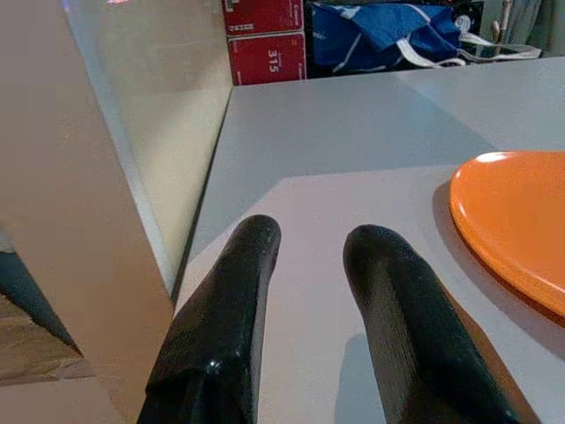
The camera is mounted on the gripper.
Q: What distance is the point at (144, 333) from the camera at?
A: 0.278 metres
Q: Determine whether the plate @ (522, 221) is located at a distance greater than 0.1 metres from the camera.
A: yep
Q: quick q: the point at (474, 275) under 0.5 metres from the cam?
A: yep
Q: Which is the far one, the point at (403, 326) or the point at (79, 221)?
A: the point at (79, 221)
